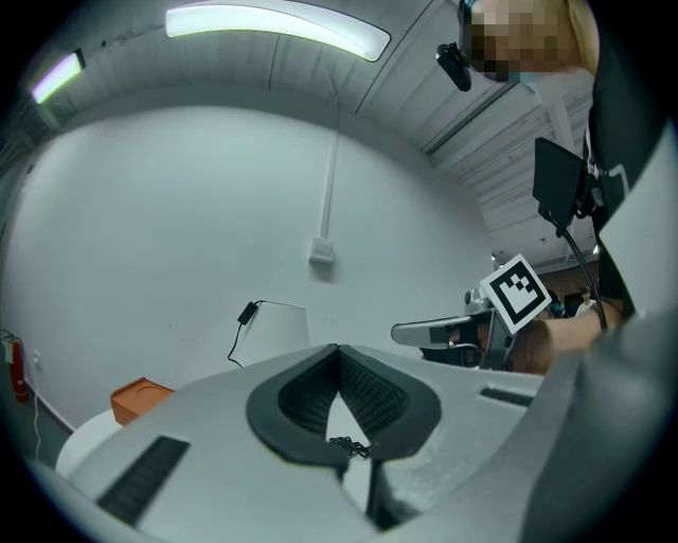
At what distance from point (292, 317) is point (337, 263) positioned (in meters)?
0.330

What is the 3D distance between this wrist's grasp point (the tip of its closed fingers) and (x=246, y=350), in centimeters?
36.2

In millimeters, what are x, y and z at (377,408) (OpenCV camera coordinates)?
(20, 72, 67)

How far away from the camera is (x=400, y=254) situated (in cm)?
81.9

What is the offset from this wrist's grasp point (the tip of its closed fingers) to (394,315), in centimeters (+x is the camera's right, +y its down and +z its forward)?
(26.2, 16.5, 62.4)

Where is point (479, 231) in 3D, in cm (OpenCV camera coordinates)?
(154.2, -42.6, 139.7)

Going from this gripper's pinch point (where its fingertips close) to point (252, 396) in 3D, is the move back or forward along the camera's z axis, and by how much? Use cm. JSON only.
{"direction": "back", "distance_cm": 6.0}

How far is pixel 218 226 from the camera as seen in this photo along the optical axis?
0.510 meters

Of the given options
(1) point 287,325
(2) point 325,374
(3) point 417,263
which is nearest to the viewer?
(2) point 325,374

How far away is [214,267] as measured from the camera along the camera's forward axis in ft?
1.589

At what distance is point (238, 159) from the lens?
1.892ft

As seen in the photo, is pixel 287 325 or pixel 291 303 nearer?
pixel 287 325

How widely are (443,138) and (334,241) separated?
1.502m

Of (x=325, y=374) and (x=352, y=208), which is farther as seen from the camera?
(x=352, y=208)

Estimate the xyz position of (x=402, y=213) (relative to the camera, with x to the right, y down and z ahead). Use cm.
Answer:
(37.6, -33.8, 88.6)

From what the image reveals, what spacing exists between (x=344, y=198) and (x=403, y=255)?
422mm

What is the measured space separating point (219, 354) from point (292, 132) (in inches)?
43.73

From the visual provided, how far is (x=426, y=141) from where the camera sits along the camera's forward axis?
1136 millimetres

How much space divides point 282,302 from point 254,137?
0.833m

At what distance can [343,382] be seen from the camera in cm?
9.6

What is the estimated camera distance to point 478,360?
12.3 cm

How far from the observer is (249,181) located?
0.582 meters

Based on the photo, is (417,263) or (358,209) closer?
(358,209)

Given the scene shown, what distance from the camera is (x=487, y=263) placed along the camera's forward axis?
4.438ft

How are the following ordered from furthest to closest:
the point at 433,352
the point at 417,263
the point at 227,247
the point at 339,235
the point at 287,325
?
the point at 417,263, the point at 339,235, the point at 227,247, the point at 287,325, the point at 433,352

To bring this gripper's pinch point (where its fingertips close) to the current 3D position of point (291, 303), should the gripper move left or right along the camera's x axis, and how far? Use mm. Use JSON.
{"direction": "left", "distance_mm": 181}

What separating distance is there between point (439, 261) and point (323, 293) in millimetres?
804
